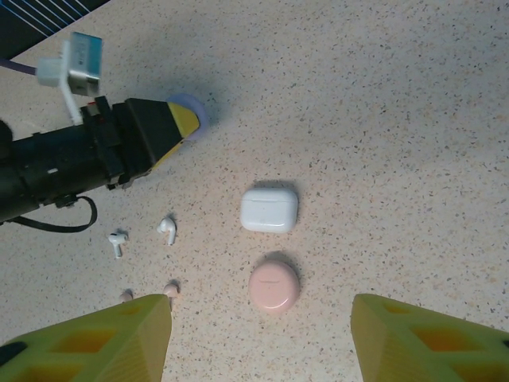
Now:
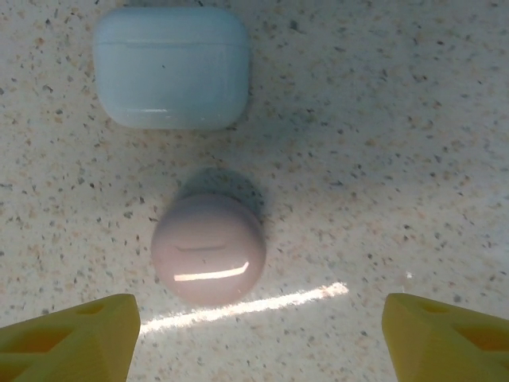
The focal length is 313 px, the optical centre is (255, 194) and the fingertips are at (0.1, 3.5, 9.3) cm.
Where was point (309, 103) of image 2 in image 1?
[324, 225]
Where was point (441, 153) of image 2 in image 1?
[387, 252]
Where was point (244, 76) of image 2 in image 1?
[293, 213]
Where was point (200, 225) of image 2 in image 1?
[269, 272]
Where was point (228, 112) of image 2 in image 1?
[287, 226]
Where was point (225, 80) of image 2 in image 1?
[285, 214]
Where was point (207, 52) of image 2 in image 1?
[280, 204]
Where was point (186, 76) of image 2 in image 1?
[271, 212]
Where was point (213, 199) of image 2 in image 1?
[277, 262]
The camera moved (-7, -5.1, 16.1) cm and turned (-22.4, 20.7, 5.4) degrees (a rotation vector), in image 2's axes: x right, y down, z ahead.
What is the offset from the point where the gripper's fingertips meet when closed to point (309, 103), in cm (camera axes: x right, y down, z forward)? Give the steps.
Match in image 1: (324, 225)
Lens distortion: small
Corrected for the turn = (324, 225) rotated by (22.4, -20.7, -5.4) degrees = (205, 98)
Disparity in x = 205 - 309 = -104 px
Pixels from centre = 205 - 255 = -50 px
Depth = (focal length × move right - pixels from centre × move ahead) / disparity = (313 × (-7) - (-50) × 16.1) / (-104) = (-2191 - (-805)) / (-104) = -1386 / (-104) = 13.3 cm
Right of the camera = (x - centre x) × depth / focal length = (309 - 255) × 13.3 / 313 = 2.3 cm
Down from the camera = (y - centre y) × depth / focal length = (103 - 194) × 13.3 / 313 = -3.9 cm
Offset = (right, down, depth) - fingertips = (2.3, -3.9, 13.3) - (0.1, 3.5, 9.3) = (2.2, -7.4, 4.0) cm
If I closed now, would that point be between the fingertips? no
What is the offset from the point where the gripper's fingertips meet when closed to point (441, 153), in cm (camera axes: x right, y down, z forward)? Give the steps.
Match in image 1: (387, 252)
Lens distortion: small
Corrected for the turn = (387, 252) rotated by (22.4, -20.7, -5.4) degrees = (265, 120)
Disparity in x = 265 - 441 = -176 px
Pixels from centre = 265 - 255 = 10 px
Depth = (focal length × move right - pixels from centre × move ahead) / disparity = (313 × (-7) - 10 × 16.1) / (-176) = (-2191 - 161) / (-176) = -2352 / (-176) = 13.4 cm
Right of the camera = (x - centre x) × depth / focal length = (441 - 255) × 13.4 / 313 = 8.0 cm
Down from the camera = (y - centre y) × depth / focal length = (153 - 194) × 13.4 / 313 = -1.8 cm
Offset = (right, down, depth) - fingertips = (8.0, -1.8, 13.4) - (0.1, 3.5, 9.3) = (7.9, -5.3, 4.1) cm
If I closed now, would that point be between the fingertips? no
